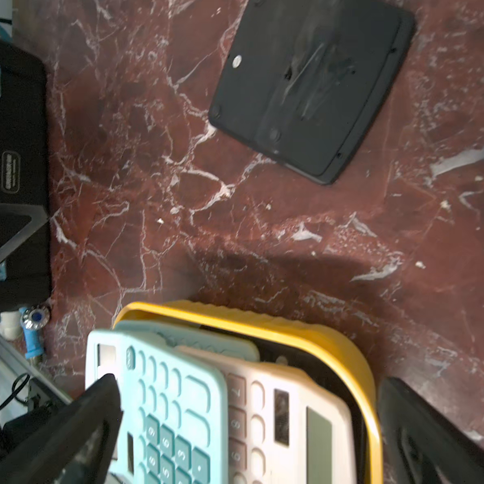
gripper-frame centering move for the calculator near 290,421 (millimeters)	26 right / 87 down
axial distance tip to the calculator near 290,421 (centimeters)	4.3
